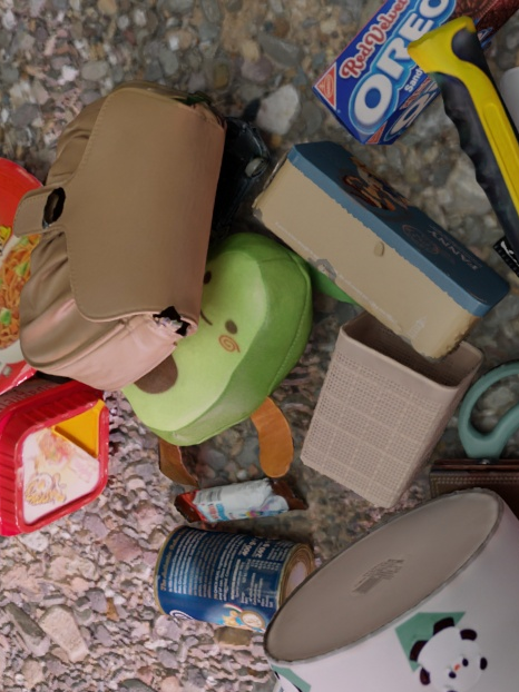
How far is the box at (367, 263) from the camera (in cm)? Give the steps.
Opposite edges: (277, 165), (474, 325)
Physical span ≈ 17.2 cm
Span in the image = sqrt((474 - 277)^2 + (325 - 165)^2) = 254 px
Focal length ≈ 1020 px
Distance = focal length * physical span / span in the image = 1020 * 17.2 / 254 = 69.1 cm
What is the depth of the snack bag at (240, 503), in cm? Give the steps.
Opposite edges: (177, 509), (296, 493)
Physical span ≈ 9.7 cm
Span in the image = sqrt((296 - 177)^2 + (509 - 493)^2) = 120 px
Distance = focal length * physical span / span in the image = 1020 * 9.7 / 120 = 82.5 cm
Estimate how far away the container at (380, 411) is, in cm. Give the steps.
Opposite edges: (466, 342), (371, 504)
Physical span ≈ 13.4 cm
Span in the image = sqrt((466 - 371)^2 + (504 - 342)^2) = 188 px
Distance = focal length * physical span / span in the image = 1020 * 13.4 / 188 = 72.7 cm
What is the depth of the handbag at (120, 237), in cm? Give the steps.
Opposite edges: (137, 84), (92, 388)
Physical span ≈ 20.5 cm
Span in the image = sqrt((137 - 92)^2 + (388 - 84)^2) = 307 px
Distance = focal length * physical span / span in the image = 1020 * 20.5 / 307 = 68.1 cm
